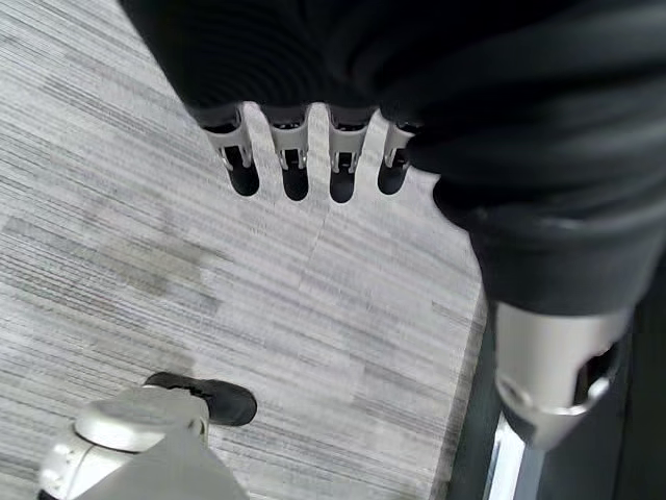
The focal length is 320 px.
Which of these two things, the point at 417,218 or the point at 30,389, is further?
the point at 417,218

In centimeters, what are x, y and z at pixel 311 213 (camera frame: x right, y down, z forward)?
(-5.6, -11.0, 64.3)

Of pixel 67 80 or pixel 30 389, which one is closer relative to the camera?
pixel 30 389

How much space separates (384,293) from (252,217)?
11.87 inches

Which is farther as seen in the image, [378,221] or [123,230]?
[378,221]

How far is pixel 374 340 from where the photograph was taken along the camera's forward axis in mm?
654

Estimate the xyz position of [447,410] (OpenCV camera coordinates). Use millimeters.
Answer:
(227, 299, 688)

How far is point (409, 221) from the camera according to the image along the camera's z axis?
70.6 cm

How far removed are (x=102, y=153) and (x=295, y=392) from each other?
1.753 ft

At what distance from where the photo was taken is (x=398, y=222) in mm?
698

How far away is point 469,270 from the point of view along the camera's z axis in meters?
0.741

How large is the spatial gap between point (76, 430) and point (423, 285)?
1.957 feet

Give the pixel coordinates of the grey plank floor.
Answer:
[156,261]

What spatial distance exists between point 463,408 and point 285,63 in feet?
2.529

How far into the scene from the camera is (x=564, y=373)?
6.9 centimetres

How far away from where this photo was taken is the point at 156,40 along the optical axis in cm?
7.0

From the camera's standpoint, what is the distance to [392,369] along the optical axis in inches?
26.00

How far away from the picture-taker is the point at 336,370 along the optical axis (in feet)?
2.052
